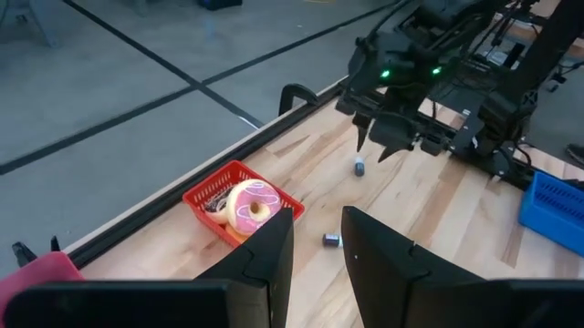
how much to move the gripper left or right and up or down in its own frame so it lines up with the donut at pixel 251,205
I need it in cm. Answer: left: 7.2 cm / down: 14.1 cm
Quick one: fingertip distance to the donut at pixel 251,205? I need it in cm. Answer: ~32.4 cm
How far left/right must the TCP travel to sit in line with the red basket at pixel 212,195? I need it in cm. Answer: left: 14.4 cm
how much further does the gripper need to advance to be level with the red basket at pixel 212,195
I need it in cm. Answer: ~33.8 cm
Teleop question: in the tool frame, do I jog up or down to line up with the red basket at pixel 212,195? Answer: down
